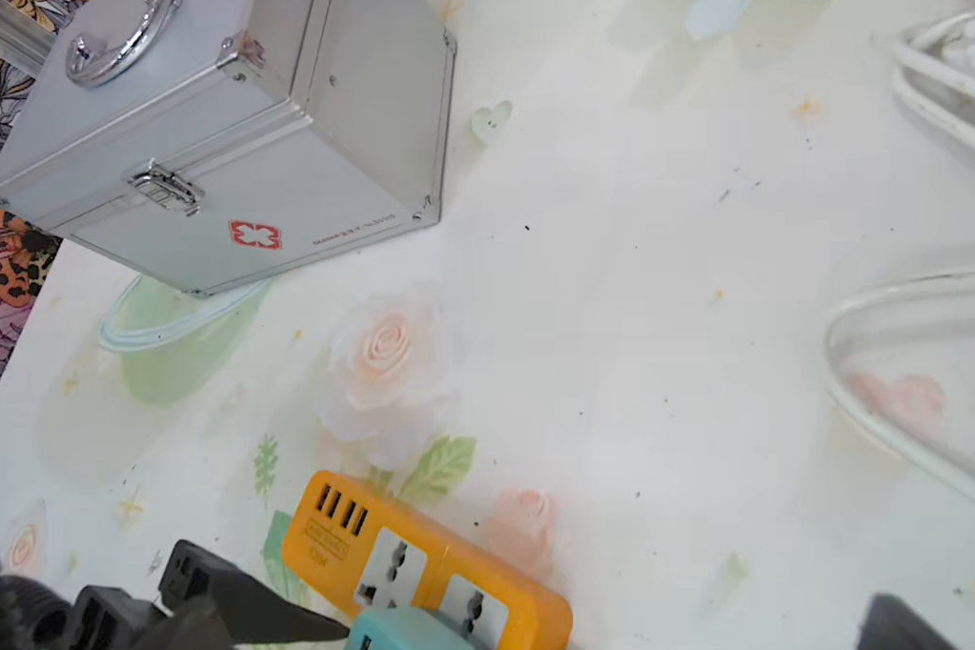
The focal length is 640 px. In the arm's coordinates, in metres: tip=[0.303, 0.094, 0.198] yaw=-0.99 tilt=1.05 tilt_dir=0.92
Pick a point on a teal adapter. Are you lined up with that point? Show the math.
Teal adapter: at (398, 632)
Spot straight below the gripper: (793, 632)
Offset right in the image ~ -0.132 m
Offset up in the image ~ -0.002 m
Image right, in the arm's axes = (cos(yaw), sin(yaw)) = (cos(-0.99), sin(-0.99)) = (0.549, -0.836)
Image up, in the arm's axes = (-sin(yaw), cos(yaw)) = (0.836, 0.549)
Move = offset right * image right + offset up * image up = -0.132 * (0.549, -0.836) + (-0.002) * (0.836, 0.549) = (-0.074, 0.109) m
Goal = tip + move = (0.303, 0.094) + (-0.074, 0.109) = (0.229, 0.203) m
Distance to move = sqrt((-0.074)**2 + 0.109**2) = 0.132 m
Lined up (within 0.02 m)? 0.132 >= 0.02, so no
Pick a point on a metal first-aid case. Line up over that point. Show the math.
Metal first-aid case: at (227, 140)
Spot straight below the gripper: (793, 632)
Offset right in the image ~ -0.251 m
Offset up in the image ~ 0.228 m
Image right, in the arm's axes = (cos(yaw), sin(yaw)) = (cos(-0.99), sin(-0.99)) = (0.549, -0.836)
Image up, in the arm's axes = (-sin(yaw), cos(yaw)) = (0.836, 0.549)
Move = offset right * image right + offset up * image up = -0.251 * (0.549, -0.836) + 0.228 * (0.836, 0.549) = (0.053, 0.335) m
Goal = tip + move = (0.303, 0.094) + (0.053, 0.335) = (0.356, 0.429) m
Distance to move = sqrt(0.053**2 + 0.335**2) = 0.339 m
Lined up before moving (within 0.02 m)? 0.339 >= 0.02, so no
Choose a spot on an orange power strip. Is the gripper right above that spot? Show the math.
Orange power strip: at (367, 549)
Spot straight below the gripper: (793, 632)
Offset right in the image ~ -0.190 m
Offset up in the image ~ 0.031 m
Image right, in the arm's axes = (cos(yaw), sin(yaw)) = (cos(-0.99), sin(-0.99)) = (0.549, -0.836)
Image up, in the arm's axes = (-sin(yaw), cos(yaw)) = (0.836, 0.549)
Move = offset right * image right + offset up * image up = -0.190 * (0.549, -0.836) + 0.031 * (0.836, 0.549) = (-0.078, 0.176) m
Goal = tip + move = (0.303, 0.094) + (-0.078, 0.176) = (0.225, 0.270) m
Distance to move = sqrt((-0.078)**2 + 0.176**2) = 0.193 m
Lined up (within 0.02 m)? 0.193 >= 0.02, so no
